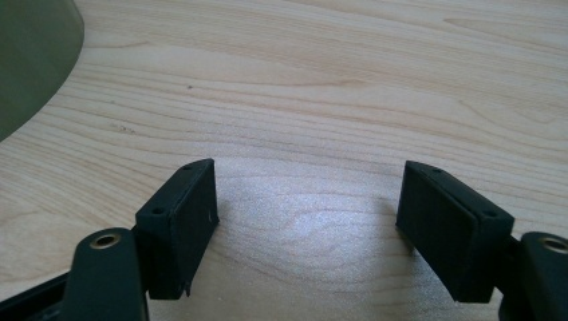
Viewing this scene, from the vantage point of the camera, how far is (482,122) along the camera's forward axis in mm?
132

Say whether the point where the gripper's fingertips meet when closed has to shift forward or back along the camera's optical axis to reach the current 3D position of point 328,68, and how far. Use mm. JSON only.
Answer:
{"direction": "forward", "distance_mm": 34}

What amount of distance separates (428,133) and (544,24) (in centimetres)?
11.4

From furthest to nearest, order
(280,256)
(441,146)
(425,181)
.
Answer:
1. (441,146)
2. (280,256)
3. (425,181)

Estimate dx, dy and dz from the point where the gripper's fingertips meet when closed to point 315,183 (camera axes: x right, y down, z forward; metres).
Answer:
(0.004, 0.003, 0.004)

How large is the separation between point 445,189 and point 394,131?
0.059m

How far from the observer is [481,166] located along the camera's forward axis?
4.75 inches

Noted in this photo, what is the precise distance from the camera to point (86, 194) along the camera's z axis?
4.45 inches

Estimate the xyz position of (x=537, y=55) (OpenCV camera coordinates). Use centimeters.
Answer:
(13.5, -5.6, 15.3)

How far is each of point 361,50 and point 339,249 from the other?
105 mm

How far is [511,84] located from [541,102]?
0.015 metres

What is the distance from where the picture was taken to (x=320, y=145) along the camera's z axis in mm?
125

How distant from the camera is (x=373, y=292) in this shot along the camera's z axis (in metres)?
0.097

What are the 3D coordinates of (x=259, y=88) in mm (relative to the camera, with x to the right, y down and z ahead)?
(-12, -34, 140)

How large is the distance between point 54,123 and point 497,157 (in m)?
0.195

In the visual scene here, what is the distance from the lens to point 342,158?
122 millimetres

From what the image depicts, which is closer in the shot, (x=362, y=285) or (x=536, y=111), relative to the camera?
(x=362, y=285)

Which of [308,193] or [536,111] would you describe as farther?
[536,111]

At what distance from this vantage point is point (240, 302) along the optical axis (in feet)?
0.312

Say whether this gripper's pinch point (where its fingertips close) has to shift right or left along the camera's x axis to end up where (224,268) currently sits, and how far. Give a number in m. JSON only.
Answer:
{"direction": "left", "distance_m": 0.029}

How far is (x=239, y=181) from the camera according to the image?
0.382ft

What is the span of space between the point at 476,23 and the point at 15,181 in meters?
0.240

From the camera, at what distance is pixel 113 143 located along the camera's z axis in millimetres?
125

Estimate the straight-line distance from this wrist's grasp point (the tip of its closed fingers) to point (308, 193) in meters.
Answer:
0.007

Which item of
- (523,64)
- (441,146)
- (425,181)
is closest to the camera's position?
(425,181)

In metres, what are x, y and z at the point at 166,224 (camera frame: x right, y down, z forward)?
(-0.025, 0.014, 0.063)
